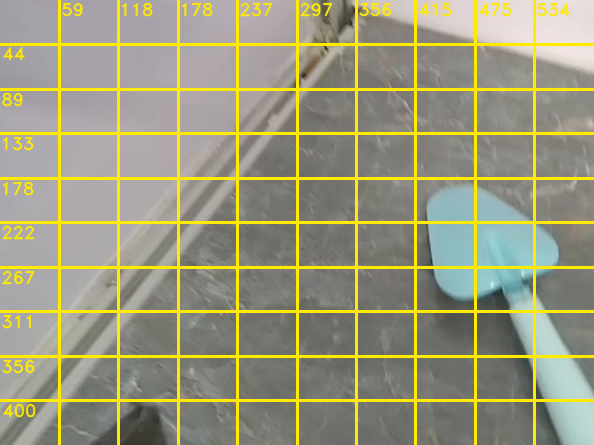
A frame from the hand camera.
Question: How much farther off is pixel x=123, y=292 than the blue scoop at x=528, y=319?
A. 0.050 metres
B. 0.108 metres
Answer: B.

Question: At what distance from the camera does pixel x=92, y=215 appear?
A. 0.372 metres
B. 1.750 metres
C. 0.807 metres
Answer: A.

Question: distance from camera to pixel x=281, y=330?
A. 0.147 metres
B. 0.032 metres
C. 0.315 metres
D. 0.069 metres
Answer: C.

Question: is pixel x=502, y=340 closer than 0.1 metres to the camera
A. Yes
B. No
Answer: B.

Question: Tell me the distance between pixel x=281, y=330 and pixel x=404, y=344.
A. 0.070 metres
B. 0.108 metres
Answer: A.

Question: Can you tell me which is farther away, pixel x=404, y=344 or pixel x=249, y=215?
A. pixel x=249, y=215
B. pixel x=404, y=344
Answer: A.

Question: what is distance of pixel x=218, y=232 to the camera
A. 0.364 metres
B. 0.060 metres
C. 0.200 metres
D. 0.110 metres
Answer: A.

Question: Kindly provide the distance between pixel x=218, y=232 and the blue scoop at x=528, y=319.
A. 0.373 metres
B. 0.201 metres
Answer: B.

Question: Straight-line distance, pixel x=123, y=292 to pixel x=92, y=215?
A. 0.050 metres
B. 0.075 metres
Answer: A.

